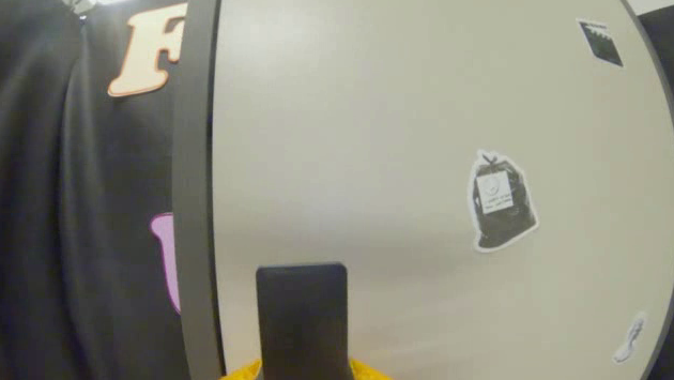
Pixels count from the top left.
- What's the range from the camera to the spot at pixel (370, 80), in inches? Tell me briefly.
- 5.8 inches.
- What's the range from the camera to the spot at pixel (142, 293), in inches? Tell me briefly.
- 22.9 inches.
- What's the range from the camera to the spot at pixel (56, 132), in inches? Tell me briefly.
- 23.6 inches.
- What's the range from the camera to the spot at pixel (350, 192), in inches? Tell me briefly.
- 5.5 inches.
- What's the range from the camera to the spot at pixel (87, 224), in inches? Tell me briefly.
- 23.4 inches.
